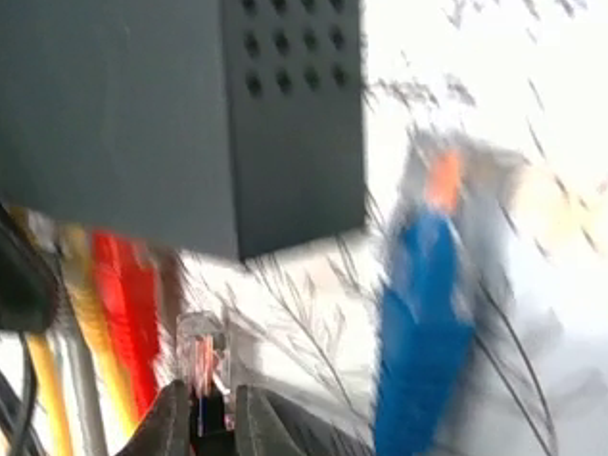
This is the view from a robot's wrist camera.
<question>Give me the depth of point (474, 205). In centimetres, please.</question>
<answer>The z-distance from the camera to point (474, 205) is 10.2 centimeters.</answer>
<question>Give me the depth of point (116, 64). In centimetres, please.</question>
<answer>The z-distance from the camera to point (116, 64) is 11.5 centimeters.</answer>
<question>Give me the depth of point (48, 307). In centimetres, please.</question>
<answer>The z-distance from the camera to point (48, 307) is 14.4 centimeters.</answer>
<question>Give me the depth of point (551, 205). In centimetres, please.</question>
<answer>The z-distance from the camera to point (551, 205) is 9.4 centimeters.</answer>
<question>Give me the depth of point (430, 238). In centimetres, please.</question>
<answer>The z-distance from the camera to point (430, 238) is 10.3 centimeters.</answer>
